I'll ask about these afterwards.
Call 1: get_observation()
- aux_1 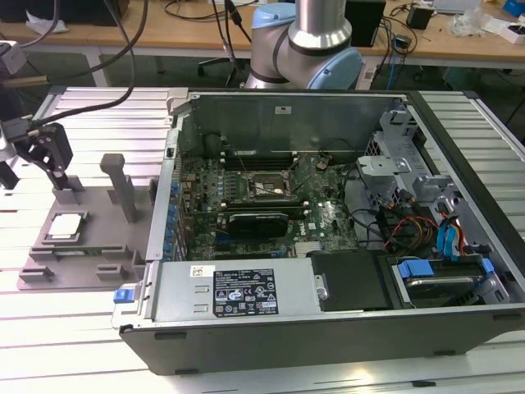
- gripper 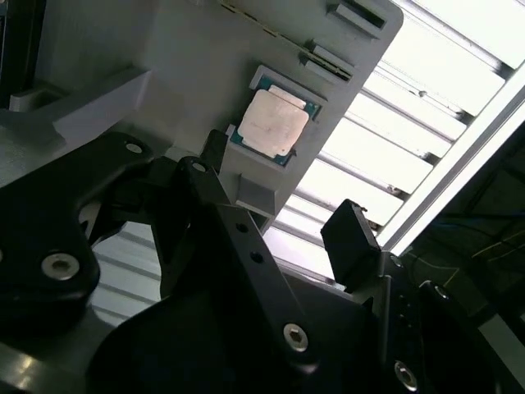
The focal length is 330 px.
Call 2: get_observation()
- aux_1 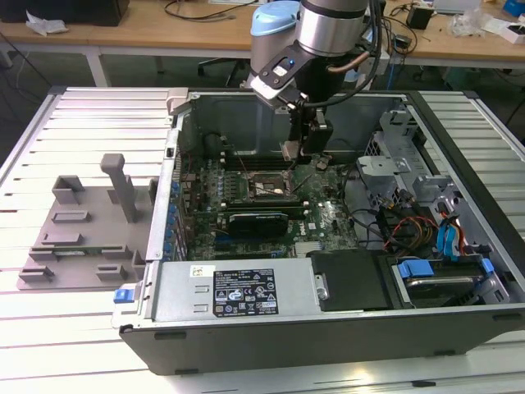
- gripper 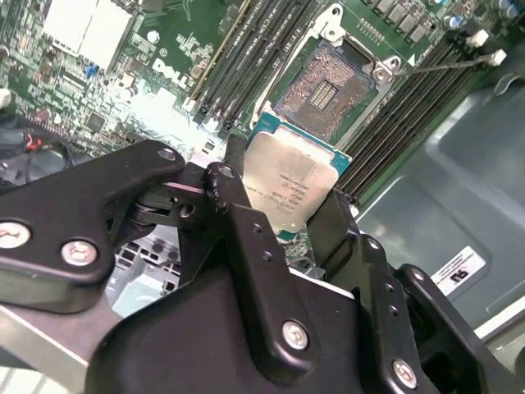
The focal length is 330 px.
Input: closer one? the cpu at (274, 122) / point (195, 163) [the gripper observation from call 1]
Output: point (195, 163)
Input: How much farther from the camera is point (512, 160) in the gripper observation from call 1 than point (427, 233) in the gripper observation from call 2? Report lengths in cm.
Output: 88.6 cm
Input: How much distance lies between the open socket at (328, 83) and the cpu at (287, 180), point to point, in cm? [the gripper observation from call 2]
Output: 12.6 cm
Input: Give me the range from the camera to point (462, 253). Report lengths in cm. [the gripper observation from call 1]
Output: 132.9 cm
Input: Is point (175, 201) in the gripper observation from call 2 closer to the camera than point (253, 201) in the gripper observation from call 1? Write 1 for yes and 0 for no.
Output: 1
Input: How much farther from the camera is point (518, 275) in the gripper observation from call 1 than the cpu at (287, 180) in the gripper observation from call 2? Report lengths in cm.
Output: 126.3 cm
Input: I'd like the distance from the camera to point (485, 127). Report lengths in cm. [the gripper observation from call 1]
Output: 25.8 cm
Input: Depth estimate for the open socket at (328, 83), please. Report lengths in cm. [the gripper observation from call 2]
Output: 23.7 cm
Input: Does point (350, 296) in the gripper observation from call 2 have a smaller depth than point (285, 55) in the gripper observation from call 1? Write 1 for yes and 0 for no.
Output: 1
